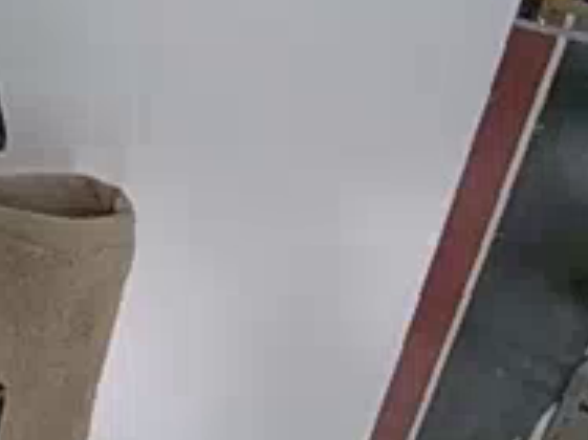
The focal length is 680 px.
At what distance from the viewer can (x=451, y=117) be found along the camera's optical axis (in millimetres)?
571

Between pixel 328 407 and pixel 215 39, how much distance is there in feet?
1.234

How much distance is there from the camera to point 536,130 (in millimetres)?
3125

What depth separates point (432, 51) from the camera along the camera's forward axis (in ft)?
1.667

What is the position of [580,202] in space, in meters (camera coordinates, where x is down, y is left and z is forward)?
(-0.095, -1.661, 4.090)

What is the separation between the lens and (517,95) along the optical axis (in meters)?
2.862

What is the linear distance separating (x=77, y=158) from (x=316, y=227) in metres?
0.204

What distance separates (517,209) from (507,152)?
0.441 meters

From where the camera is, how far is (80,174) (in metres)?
0.320

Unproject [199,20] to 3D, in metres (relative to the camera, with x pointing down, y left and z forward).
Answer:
(-0.099, 0.047, 0.342)

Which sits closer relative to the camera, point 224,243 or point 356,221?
point 224,243

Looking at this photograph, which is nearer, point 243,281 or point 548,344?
point 243,281

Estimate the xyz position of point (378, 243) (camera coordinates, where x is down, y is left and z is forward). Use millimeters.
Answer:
(20, -68, 564)

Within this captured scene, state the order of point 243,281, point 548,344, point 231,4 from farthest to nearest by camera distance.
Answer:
point 548,344 → point 243,281 → point 231,4

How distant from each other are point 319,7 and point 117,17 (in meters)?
0.132

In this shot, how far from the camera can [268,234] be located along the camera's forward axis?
0.447 meters

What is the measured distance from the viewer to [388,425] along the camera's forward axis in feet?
10.452

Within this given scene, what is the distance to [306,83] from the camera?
0.417m

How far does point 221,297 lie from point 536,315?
13.979 ft

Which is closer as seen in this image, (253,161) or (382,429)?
(253,161)

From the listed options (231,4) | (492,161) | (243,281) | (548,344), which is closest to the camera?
(231,4)

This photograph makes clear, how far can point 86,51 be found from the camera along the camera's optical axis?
0.306m

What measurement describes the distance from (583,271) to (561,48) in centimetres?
231.0
